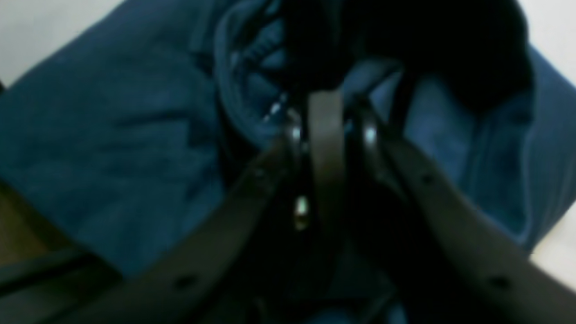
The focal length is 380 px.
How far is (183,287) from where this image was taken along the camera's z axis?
0.197 ft

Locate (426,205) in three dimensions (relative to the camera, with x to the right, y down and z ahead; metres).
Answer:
(0.027, 0.009, 0.072)

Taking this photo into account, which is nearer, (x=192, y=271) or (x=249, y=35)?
(x=192, y=271)

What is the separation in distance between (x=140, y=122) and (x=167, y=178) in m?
0.029

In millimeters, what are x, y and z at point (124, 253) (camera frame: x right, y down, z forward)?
(-72, 41, 185)

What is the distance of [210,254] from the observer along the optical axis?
6.6 cm

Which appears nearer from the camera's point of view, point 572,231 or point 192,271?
point 192,271

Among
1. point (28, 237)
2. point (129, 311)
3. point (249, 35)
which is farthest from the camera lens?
point (28, 237)

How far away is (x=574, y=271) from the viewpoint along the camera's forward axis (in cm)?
18.0

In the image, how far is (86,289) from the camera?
0.966ft

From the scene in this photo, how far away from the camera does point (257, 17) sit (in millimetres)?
170

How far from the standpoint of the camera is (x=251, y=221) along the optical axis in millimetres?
74

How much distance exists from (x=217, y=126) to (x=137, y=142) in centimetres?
3.6

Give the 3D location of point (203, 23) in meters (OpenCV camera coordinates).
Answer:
(-0.038, -0.064, 0.180)

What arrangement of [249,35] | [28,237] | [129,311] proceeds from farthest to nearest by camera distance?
[28,237]
[249,35]
[129,311]

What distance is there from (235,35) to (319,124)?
0.289 ft

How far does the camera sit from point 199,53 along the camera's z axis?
183 millimetres

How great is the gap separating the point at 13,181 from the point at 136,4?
9.0 cm

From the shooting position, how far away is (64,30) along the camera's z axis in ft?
0.667

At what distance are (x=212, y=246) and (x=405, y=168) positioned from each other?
0.146 feet

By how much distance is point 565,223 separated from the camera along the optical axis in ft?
0.591

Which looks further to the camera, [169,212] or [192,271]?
[169,212]

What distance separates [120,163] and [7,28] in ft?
0.305
